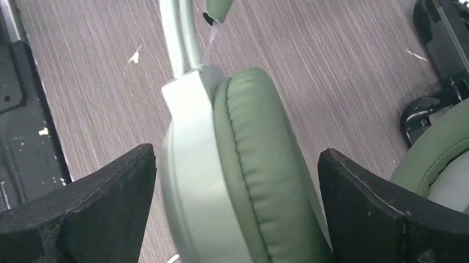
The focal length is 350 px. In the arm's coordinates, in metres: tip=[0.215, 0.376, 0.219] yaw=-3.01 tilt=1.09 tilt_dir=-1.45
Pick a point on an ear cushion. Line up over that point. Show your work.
Ear cushion: at (265, 167)
Spot straight below the gripper: (235, 154)
Error right in the image ≈ 0.009 m
Error up in the image ≈ -0.007 m
Image right, in the arm's axes = (cos(yaw), sin(yaw)) = (cos(-3.01), sin(-3.01)) = (-0.991, -0.131)
Image up, in the arm's axes = (-sin(yaw), cos(yaw)) = (0.131, -0.991)
Move = error right × image right + error up × image up = 0.009 × (-0.991, -0.131) + (-0.007) × (0.131, -0.991) = (-0.010, 0.006) m
New position = tip + move = (0.215, 0.376) + (-0.010, 0.006) = (0.205, 0.382) m
Distance to move = √((-0.010)² + 0.006²) = 0.012 m
Lined up already (within 0.02 m)? 0.012 < 0.02, so yes
